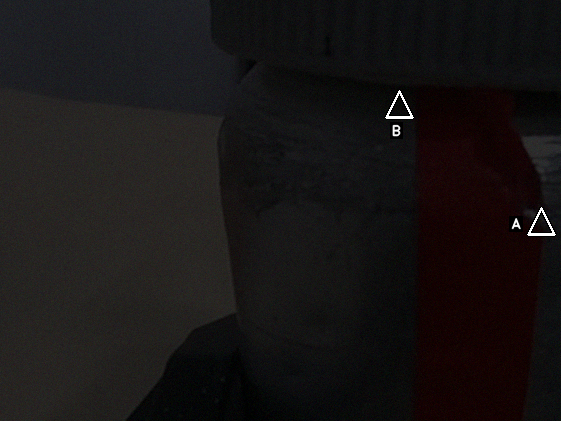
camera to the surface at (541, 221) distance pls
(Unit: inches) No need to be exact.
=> 2
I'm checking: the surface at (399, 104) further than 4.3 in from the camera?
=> No
